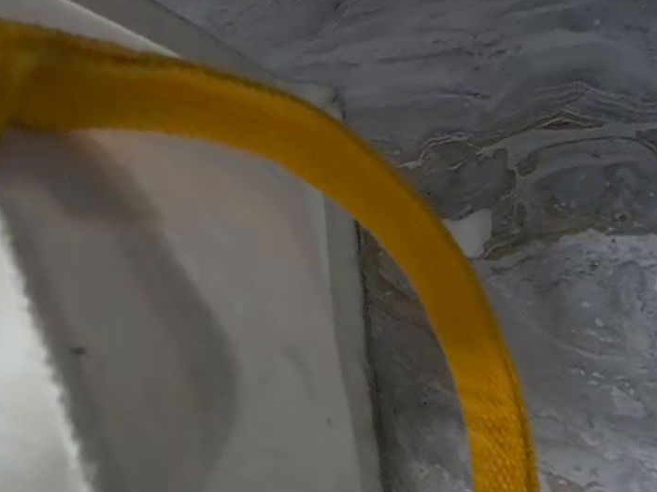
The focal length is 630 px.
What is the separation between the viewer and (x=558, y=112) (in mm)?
271

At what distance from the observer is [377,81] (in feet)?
1.00

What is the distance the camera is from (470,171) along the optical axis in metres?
0.28

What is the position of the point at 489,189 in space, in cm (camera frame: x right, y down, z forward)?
(6.0, -2.2, 27.6)

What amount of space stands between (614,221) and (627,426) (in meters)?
0.07

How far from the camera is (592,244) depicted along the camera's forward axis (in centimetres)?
25.8

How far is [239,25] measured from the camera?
1.142 feet

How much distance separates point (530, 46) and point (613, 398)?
129mm

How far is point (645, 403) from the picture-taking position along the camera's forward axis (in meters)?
0.24

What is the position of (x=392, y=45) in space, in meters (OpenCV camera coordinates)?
(0.026, -0.089, 0.306)

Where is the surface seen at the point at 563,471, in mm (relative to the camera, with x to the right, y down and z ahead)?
(76, 72, 248)

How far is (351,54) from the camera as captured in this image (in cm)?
31.5

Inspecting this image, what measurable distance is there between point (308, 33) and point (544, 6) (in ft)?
0.35

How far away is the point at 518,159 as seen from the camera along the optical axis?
27.3 cm

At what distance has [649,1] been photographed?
265mm
